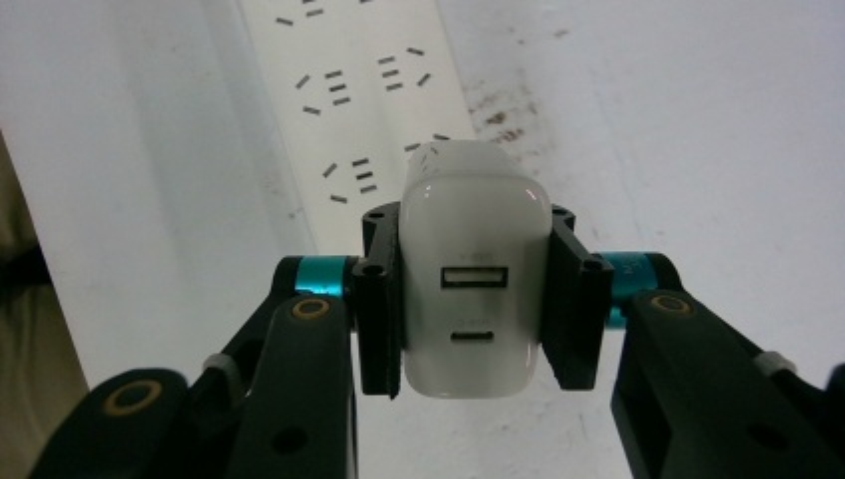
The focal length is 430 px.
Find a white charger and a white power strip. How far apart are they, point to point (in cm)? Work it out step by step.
White charger: pixel (477, 208), depth ≈ 9.0 cm
White power strip: pixel (355, 64), depth ≈ 19.8 cm
Difference across the image ≈ 8.4 cm
Depth difference = 19.8 - 9.0 = 10.8 cm
Distance = √(difference across the image² + depth difference²) = √(8.4² + 10.8²) = 13.7 cm
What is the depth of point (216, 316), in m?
0.219
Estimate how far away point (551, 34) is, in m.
0.236
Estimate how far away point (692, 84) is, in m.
0.245
